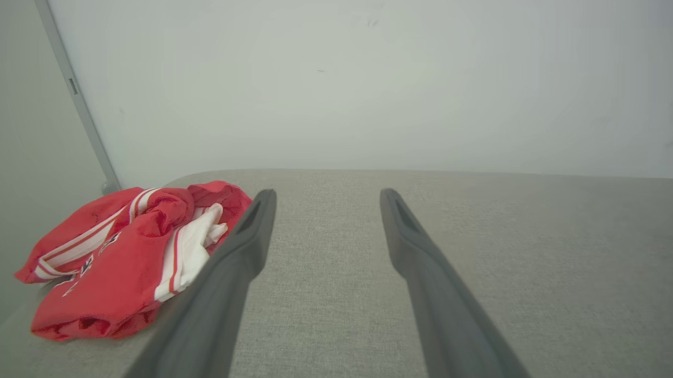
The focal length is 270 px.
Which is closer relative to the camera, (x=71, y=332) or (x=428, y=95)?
(x=71, y=332)

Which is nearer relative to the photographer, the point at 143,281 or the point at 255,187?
the point at 143,281

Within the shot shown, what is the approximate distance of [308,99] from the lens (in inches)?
23.74

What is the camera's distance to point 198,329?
0.057 metres

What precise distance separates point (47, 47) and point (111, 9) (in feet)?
0.585

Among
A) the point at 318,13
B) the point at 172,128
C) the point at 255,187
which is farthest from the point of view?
the point at 172,128

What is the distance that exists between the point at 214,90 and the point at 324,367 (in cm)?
61.5

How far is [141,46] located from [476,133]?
0.800m

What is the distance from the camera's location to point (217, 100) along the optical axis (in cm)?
61.8

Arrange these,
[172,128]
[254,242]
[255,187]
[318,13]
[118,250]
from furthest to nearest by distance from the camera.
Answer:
[172,128], [318,13], [255,187], [118,250], [254,242]

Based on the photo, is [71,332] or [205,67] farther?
[205,67]

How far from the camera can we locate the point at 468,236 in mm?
313

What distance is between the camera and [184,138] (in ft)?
2.200

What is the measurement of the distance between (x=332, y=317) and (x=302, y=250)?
0.289 ft

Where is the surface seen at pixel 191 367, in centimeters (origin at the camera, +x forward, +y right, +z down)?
(5.3, -2.9, 3.6)

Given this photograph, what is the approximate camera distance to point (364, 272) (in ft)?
0.884

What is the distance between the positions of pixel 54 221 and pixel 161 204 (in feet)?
1.879

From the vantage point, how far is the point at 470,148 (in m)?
0.636

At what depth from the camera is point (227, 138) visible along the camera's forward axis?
66.4 centimetres

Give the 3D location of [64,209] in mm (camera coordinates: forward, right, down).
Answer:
(611, -665, 52)

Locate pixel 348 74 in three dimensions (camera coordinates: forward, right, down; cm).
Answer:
(57.0, 2.5, -25.4)

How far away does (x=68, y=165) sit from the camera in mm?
614

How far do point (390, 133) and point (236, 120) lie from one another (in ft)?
1.240
